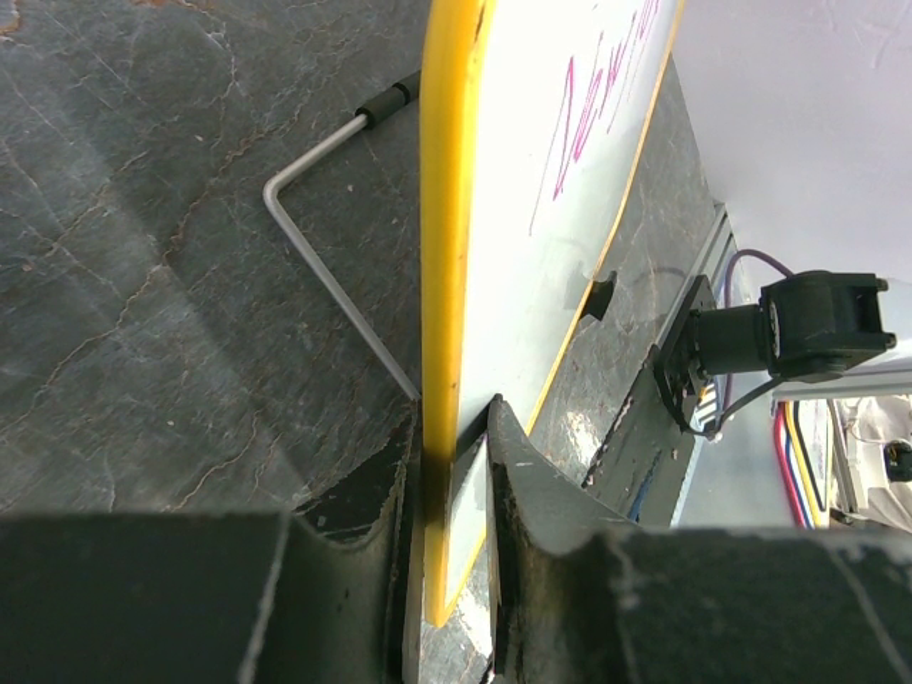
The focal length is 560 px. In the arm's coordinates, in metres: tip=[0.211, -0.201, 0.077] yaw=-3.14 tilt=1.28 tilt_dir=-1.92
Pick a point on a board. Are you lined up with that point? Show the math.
Board: pixel (539, 91)
Going straight down, the gripper lands at: (299, 433)
Error right in the picture ≈ -0.044 m, after correcting for the viewing angle (in raw pixels, the point is right of the landing spot)
Error up in the picture ≈ 0.044 m
Picture right, in the arm's axes = (cos(yaw), sin(yaw)) = (cos(-3.14), sin(-3.14)) = (-1.000, -0.002)
Picture up, in the arm's axes = (-sin(yaw), cos(yaw)) = (0.002, -1.000)
Move = error right * picture right + error up * picture up = -0.044 * (-1.000, -0.002) + 0.044 * (0.002, -1.000) = (0.044, -0.044) m
New position = tip + move = (0.211, -0.201) + (0.044, -0.044) = (0.255, -0.245) m
Distance to move = sqrt(0.044^2 + (-0.044)^2) = 0.062 m
Lined up (within 0.02 m)? 0.062 >= 0.02, so no
